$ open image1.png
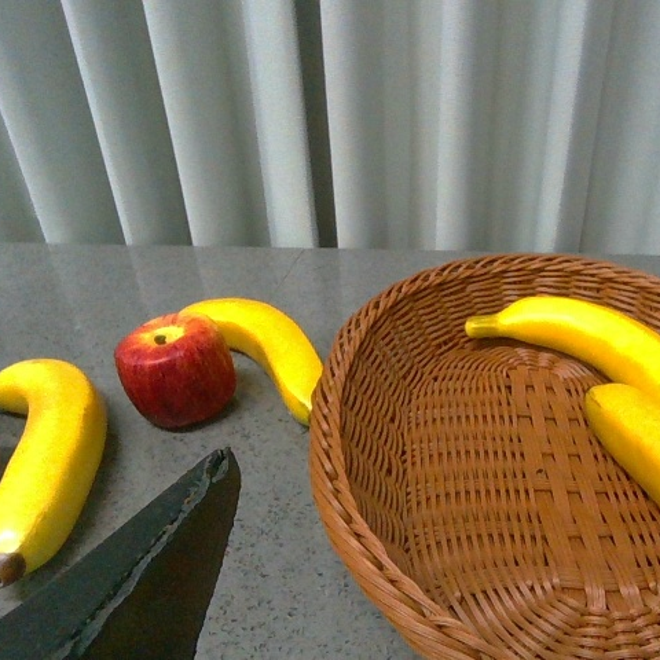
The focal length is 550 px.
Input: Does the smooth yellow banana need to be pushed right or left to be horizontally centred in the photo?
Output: left
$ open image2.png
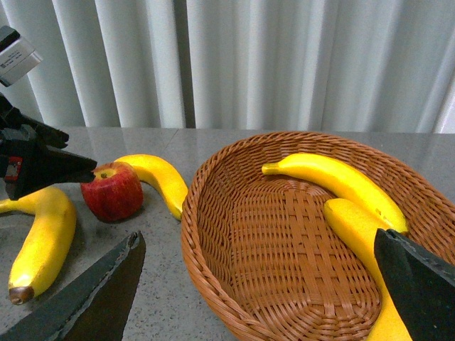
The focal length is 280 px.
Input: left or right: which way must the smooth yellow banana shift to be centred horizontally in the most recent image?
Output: right
